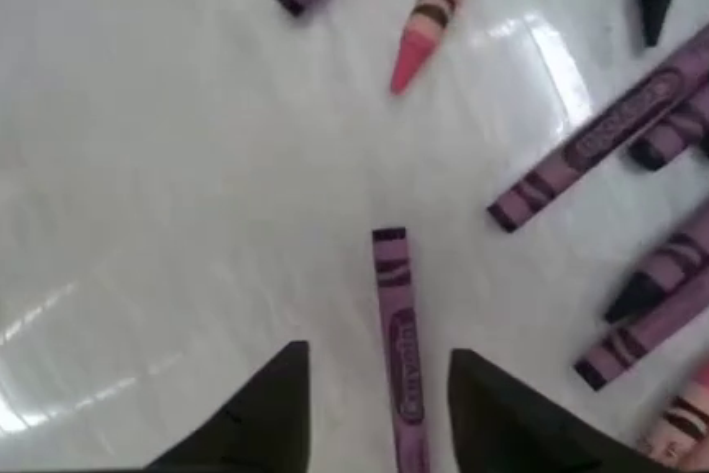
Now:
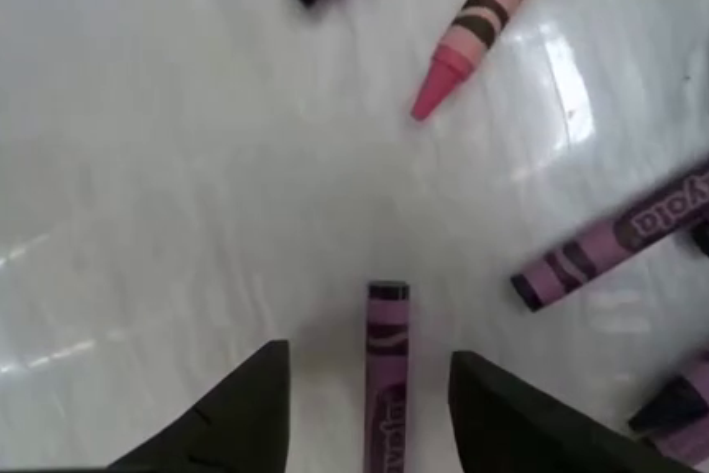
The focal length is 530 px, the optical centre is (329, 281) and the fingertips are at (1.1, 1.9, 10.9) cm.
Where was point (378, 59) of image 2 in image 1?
[357, 51]
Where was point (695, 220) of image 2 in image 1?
[629, 140]
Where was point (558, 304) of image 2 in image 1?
[529, 223]
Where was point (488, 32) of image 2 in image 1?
[441, 15]
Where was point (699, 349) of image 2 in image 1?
[652, 246]
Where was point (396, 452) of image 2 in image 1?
[411, 366]
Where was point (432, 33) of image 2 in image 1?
[398, 22]
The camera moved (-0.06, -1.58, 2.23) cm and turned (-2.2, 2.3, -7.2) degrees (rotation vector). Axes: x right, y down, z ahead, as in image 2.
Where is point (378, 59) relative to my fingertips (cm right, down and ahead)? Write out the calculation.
Same point in image 1: (357, 51)
Lens distortion: small
Without the rotation = (357, 51) rotated by (2.2, -2.3, 7.2) degrees = (366, 31)
Disparity in y = 31 - 59 = -28 px
Pixels from centre = 31 - 281 = -250 px
Depth = (focal length * move down - pixels from centre * move ahead) / disparity = (530 * (-1.58) - (-250) * 2.23) / (-28) = (-837.4 - (-557.5)) / (-28) = -279.9 / (-28) = 10.0 cm
Right of the camera = (x - centre x) * depth / focal length = (378 - 329) * 10.0 / 530 = 0.9 cm
Down from the camera = (y - centre y) * depth / focal length = (59 - 281) * 10.0 / 530 = -4.2 cm
Offset = (right, down, depth) - fingertips = (0.9, -4.2, 10.0) - (1.1, 1.9, 10.9) = (-0.2, -6.1, -0.9) cm
Would the fingertips close on that exact spot? no
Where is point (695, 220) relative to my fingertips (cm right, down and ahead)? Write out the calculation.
Same point in image 1: (629, 140)
Lens distortion: small
Without the rotation = (629, 140) rotated by (2.2, -2.3, 7.2) degrees = (620, 159)
Disparity in x = 620 - 695 = -75 px
Pixels from centre = 620 - 329 = 291 px
Depth = (focal length * move right - pixels from centre * move ahead) / disparity = (530 * (-0.06) - 291 * 2.23) / (-75) = (-31.8 - 648.93) / (-75) = -680.73 / (-75) = 9.1 cm
Right of the camera = (x - centre x) * depth / focal length = (695 - 329) * 9.1 / 530 = 6.3 cm
Down from the camera = (y - centre y) * depth / focal length = (220 - 281) * 9.1 / 530 = -1.0 cm
Offset = (right, down, depth) - fingertips = (6.3, -1.0, 9.1) - (1.1, 1.9, 10.9) = (5.2, -2.9, -1.8) cm
Would the fingertips close on that exact spot? no
